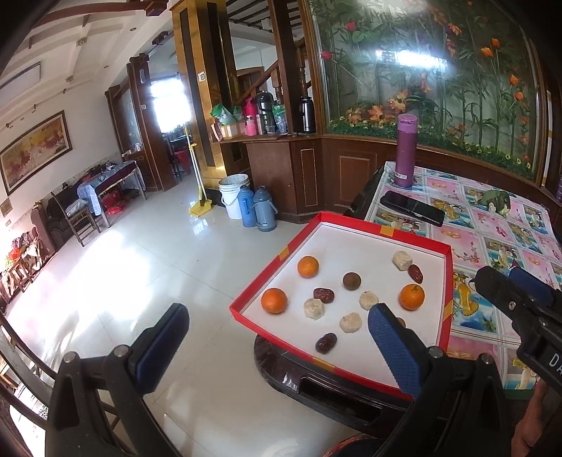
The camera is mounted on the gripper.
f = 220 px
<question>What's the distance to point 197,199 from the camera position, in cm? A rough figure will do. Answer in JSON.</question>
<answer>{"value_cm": 268}</answer>
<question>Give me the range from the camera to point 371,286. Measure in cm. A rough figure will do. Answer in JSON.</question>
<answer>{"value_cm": 28}</answer>
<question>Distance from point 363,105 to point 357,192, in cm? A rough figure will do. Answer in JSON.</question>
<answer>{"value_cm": 68}</answer>
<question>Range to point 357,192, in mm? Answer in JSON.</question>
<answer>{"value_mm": 1571}</answer>
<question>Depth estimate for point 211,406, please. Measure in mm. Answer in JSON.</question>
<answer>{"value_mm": 763}</answer>
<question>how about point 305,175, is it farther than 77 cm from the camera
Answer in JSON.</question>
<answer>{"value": true}</answer>
